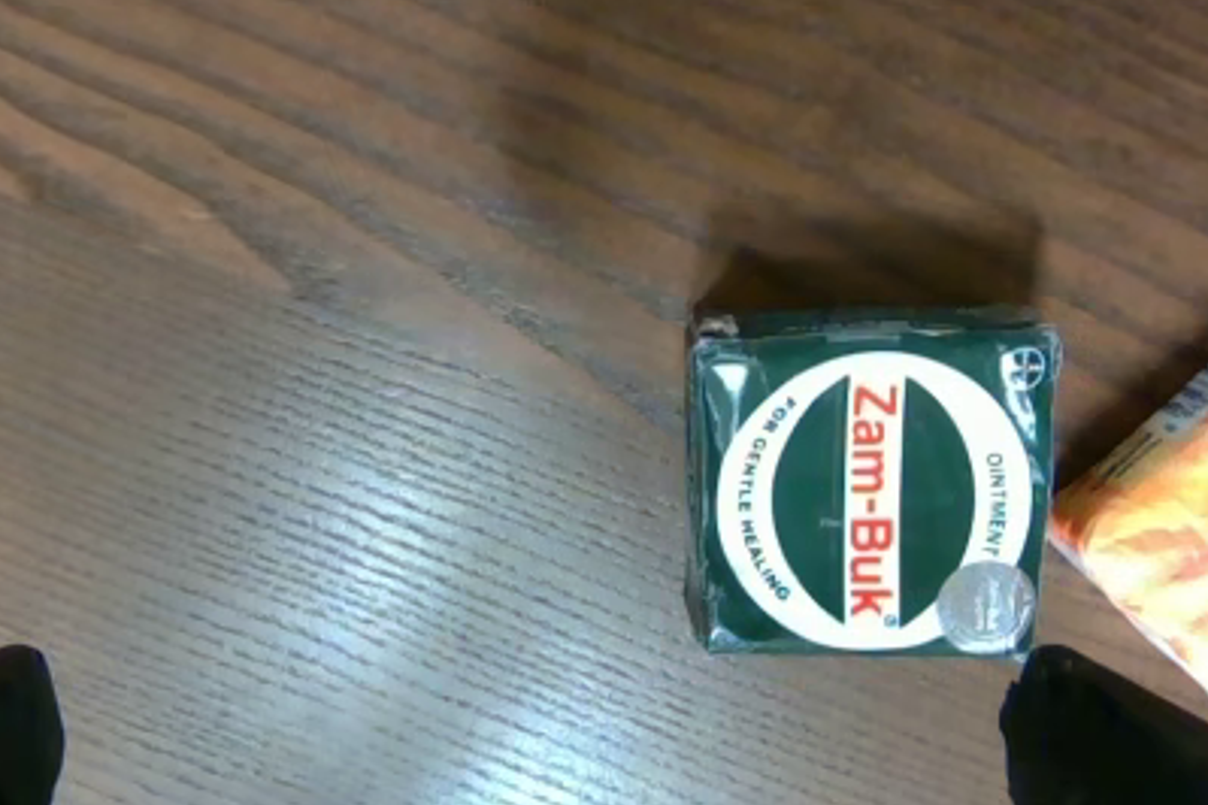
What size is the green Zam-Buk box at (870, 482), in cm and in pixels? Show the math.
Actual size: about 6.2 cm
Endpoints: (691, 482), (1049, 482)
Size in the image = 1049 - 691 = 358 px
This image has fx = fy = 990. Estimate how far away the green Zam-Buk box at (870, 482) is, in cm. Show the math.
Depth = focal length * actual size / size in the image = 990 * 6.2 / 358 = 17.1 cm
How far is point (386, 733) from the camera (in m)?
0.223
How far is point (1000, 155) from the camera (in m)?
0.186
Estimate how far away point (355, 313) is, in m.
0.205
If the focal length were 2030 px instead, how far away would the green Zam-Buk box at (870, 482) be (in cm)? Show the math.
Depth = focal length * actual size / size in the image = 2030 * 6.2 / 358 = 35.2 cm
